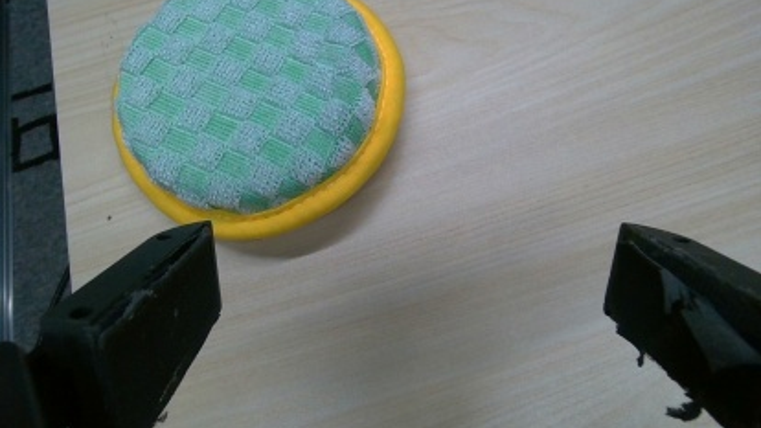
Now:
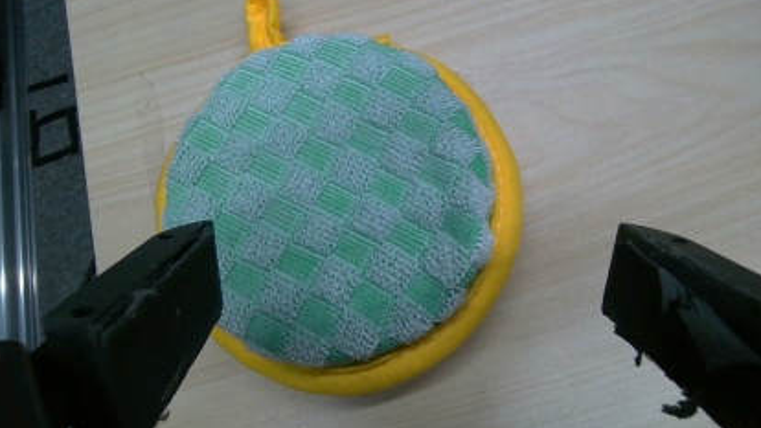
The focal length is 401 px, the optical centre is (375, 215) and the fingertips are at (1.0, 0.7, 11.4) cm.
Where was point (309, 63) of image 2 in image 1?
out of view
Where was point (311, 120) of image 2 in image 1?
[236, 25]
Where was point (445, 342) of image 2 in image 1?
[339, 191]
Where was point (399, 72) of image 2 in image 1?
out of view
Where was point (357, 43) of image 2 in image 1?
out of view
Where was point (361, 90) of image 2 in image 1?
[276, 3]
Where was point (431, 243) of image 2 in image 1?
[323, 106]
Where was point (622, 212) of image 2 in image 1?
[494, 106]
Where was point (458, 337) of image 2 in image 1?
[350, 185]
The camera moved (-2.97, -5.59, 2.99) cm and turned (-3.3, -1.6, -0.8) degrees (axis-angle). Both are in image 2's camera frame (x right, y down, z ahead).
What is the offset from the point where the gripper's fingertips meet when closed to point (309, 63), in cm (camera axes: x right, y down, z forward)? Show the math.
Match in image 1: out of view, so can't triangulate
Estimated depth ≈ 12.9 cm
Right of the camera = (x − centre x) × depth / focal length = (309 − 375) × 12.9 / 401 = -2.1 cm
Down from the camera = (y − centre y) × depth / focal length = (63 − 215) × 12.9 / 401 = -4.9 cm
Offset = (right, down, depth) − fingertips = (-2.1, -4.9, 12.9) − (1.0, 0.7, 11.4) = (-3.1, -5.6, 1.5) cm
Would the fingertips close on that exact spot? no
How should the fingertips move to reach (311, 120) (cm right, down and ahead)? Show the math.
Match in image 1: (236, 25)
Lens distortion: small
Without the rotation = (236, 25) rotated by (3.3, 1.6, 0.8) degrees = (247, -4)
Parallax in y = -4 − 120 = -124 px
Pixels from centre = -4 − 215 = -219 px
Depth = (focal length × move down − pixels from centre × move ahead) / parallax = (401 × (-5.59) − (-219) × 2.99) / (-124) = (-2241.59 − (-654.81)) / (-124) = -1586.78 / (-124) = 12.8 cm
Right of the camera = (x − centre x) × depth / focal length = (311 − 375) × 12.8 / 401 = -2.0 cm
Down from the camera = (y − centre y) × depth / focal length = (120 − 215) × 12.8 / 401 = -3.0 cm
Offset = (right, down, depth) − fingertips = (-2.0, -3.0, 12.8) − (1.0, 0.7, 11.4) = (-3.0, -3.7, 1.4) cm
Would the fingertips close on that exact spot? no
